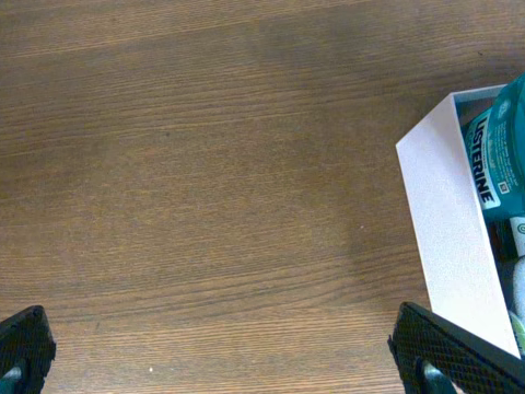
### Along the approach vector, what's the offset from the TCP to the bottle near (520,137)?
0.105 m

### Is the bottle near (520,137) to the gripper's left or to its right?
Right

### wrist camera vertical offset from the gripper's centerline to the bottle near (520,137)
0.021 m up

